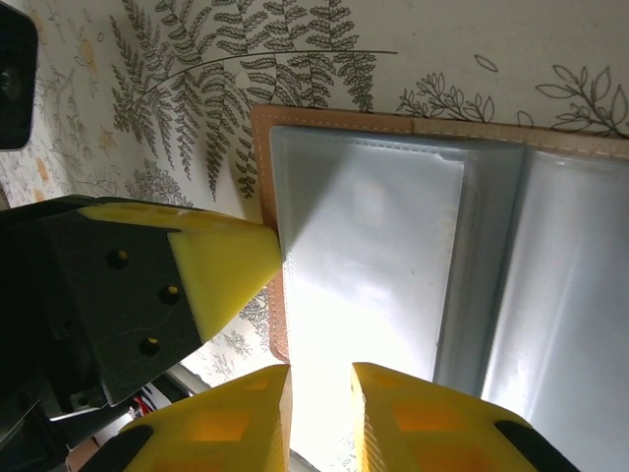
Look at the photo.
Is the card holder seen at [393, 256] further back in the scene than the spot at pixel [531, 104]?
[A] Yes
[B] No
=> A
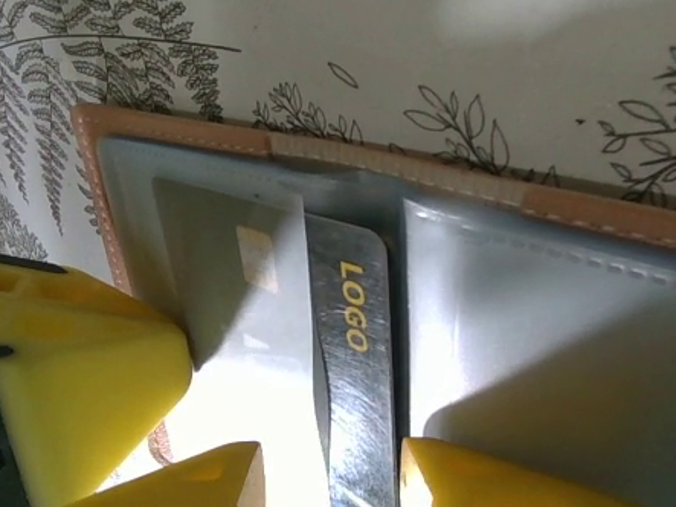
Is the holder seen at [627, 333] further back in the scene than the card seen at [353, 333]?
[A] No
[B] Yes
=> A
